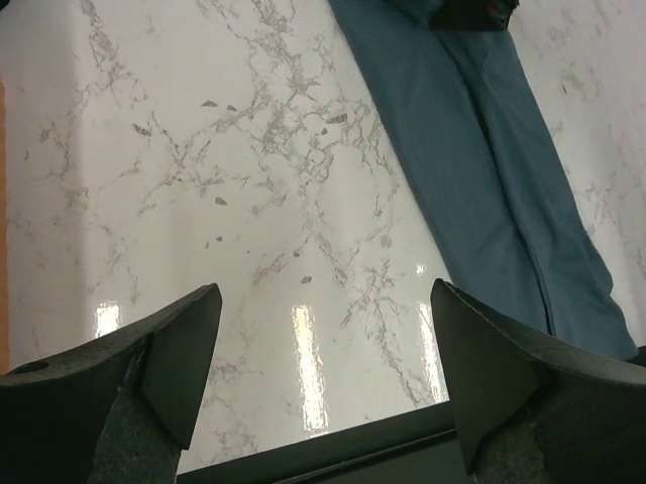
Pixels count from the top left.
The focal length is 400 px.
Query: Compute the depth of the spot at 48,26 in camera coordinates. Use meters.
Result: About 0.321 m from the camera.
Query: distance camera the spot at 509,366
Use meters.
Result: Maybe 0.084 m.
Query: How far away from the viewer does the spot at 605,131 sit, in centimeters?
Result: 55.8 cm.
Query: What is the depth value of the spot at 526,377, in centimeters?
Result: Around 7.7 cm.
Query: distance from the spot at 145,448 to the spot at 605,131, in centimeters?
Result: Around 67.3 cm, point to point.
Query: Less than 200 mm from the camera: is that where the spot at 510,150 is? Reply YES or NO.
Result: NO.
